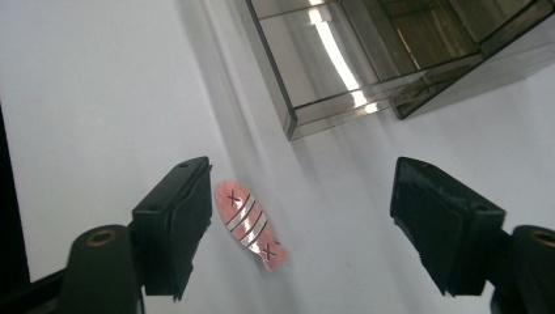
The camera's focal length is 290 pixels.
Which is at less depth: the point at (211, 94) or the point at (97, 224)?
the point at (97, 224)
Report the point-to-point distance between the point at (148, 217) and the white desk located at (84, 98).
14.5 cm
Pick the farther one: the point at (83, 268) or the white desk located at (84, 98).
the white desk located at (84, 98)
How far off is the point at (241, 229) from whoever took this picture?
15.9 cm
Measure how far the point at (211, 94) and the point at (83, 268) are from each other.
14.5 cm
